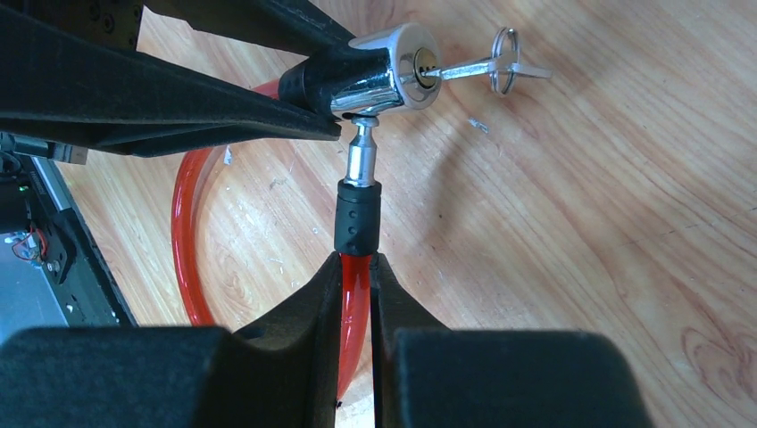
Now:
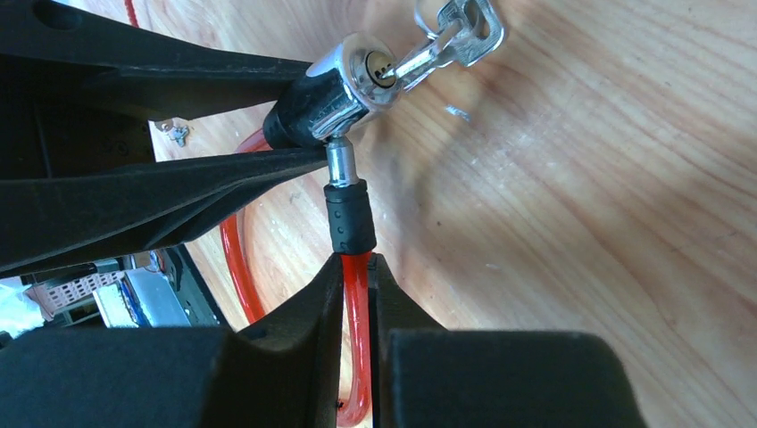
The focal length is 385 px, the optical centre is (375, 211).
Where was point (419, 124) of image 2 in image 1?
[438, 129]
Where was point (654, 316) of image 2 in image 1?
[612, 291]
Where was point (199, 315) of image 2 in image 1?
[87, 312]
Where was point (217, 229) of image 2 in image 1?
[151, 212]
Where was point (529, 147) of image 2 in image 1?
[536, 159]
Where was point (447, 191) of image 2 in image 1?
[454, 188]
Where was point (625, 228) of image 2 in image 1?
[600, 225]
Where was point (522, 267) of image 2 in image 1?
[512, 254]
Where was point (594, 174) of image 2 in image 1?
[584, 184]
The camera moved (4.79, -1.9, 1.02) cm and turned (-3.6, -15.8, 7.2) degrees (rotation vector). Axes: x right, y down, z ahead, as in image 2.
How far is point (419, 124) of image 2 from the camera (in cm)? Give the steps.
Match in image 1: (438, 129)
Lens distortion: small
Corrected for the turn = (438, 129) rotated by (3.6, 15.8, -7.2) degrees = (543, 80)
Shift in x = 543 - 419 = 124 px
Pixels from centre = 543 - 375 = 168 px
Depth = (focal length * move right - pixels from centre * move ahead) / shift = (385 * 4.79 - 168 * 1.02) / 124 = (1844.15 - 171.36) / 124 = 1672.79 / 124 = 13.5 cm
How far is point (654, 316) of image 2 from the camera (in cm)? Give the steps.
Match in image 1: (612, 291)
Lens distortion: small
Corrected for the turn = (612, 291) rotated by (3.6, 15.8, -7.2) degrees = (800, 238)
Shift in x = 800 - 654 = 146 px
Pixels from centre = 800 - 375 = 425 px
Depth = (focal length * move right - pixels from centre * move ahead) / shift = (385 * 4.79 - 425 * 1.02) / 146 = (1844.15 - 433.5) / 146 = 1410.65 / 146 = 9.7 cm
